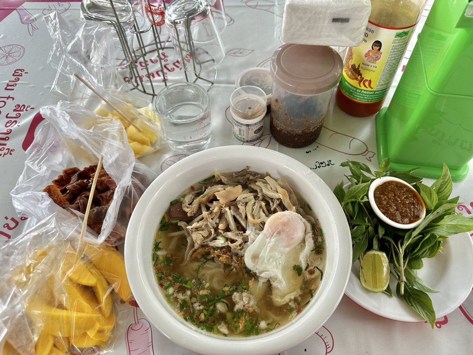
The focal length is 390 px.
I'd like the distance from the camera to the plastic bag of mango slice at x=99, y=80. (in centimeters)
51.5 cm

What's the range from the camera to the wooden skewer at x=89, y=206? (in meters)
0.416 m

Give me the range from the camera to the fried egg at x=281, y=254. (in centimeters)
43.8 cm

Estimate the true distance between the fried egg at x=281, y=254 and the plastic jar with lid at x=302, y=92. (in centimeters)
18.7 cm

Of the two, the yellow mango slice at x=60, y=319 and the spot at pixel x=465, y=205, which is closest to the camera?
The yellow mango slice at x=60, y=319

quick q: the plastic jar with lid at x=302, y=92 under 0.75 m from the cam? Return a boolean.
True

